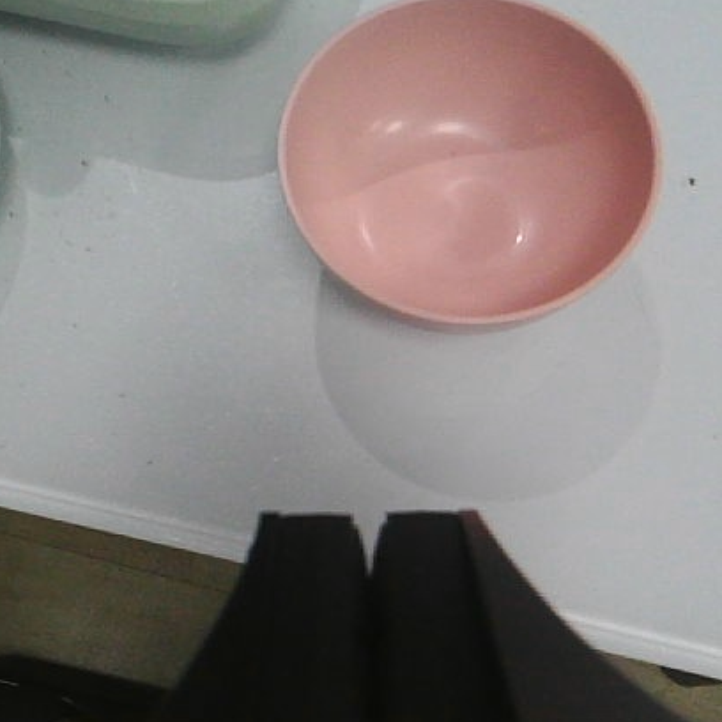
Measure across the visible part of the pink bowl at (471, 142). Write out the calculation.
Physical size ≈ 13.5 cm
Opposite edges: (280, 158), (657, 158)
Apparent size = 657 - 280 = 377 px
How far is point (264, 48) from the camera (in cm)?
39.7
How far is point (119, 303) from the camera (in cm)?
35.5
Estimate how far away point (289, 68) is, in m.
0.394
